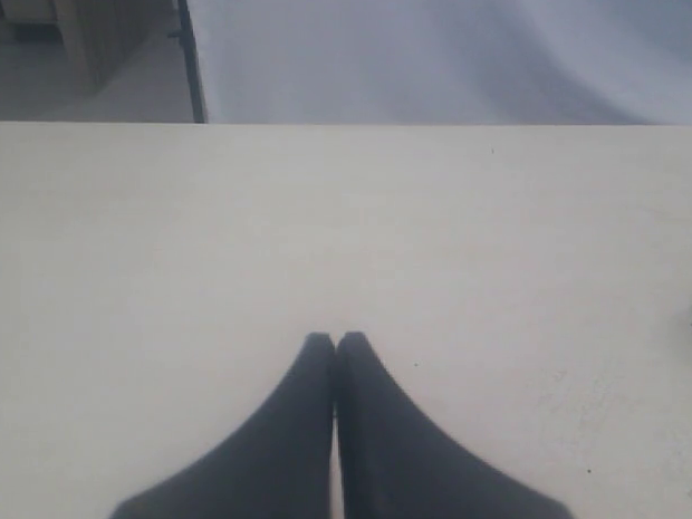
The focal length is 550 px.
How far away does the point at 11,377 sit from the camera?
0.34 m

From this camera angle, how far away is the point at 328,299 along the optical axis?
0.41 meters

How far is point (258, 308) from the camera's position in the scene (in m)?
0.40

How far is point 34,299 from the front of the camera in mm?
400

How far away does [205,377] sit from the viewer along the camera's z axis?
1.133 ft

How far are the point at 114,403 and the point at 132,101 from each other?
212.4cm

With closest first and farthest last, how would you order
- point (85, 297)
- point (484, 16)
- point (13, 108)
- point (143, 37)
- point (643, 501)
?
point (643, 501) → point (85, 297) → point (484, 16) → point (13, 108) → point (143, 37)

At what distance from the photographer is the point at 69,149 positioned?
58.2cm

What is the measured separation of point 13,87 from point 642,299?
8.603 ft

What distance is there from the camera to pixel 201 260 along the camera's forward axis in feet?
1.44

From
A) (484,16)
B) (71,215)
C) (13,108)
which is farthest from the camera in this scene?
(13,108)

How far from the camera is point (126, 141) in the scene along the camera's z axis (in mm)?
599

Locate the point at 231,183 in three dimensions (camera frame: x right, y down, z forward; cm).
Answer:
(-11.2, -7.4, 53.4)

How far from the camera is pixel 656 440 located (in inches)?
12.41

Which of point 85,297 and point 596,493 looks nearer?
point 596,493

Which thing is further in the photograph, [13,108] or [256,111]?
[13,108]

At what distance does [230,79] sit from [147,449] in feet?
2.39

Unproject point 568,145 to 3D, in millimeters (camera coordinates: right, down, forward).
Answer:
(250, -128, 620)

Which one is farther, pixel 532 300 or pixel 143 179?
pixel 143 179

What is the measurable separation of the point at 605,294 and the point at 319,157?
0.31 metres

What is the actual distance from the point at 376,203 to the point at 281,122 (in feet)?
1.62

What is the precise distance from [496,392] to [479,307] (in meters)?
0.08

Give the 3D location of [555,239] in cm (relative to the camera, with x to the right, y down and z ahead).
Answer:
(17.9, -1.7, 47.5)
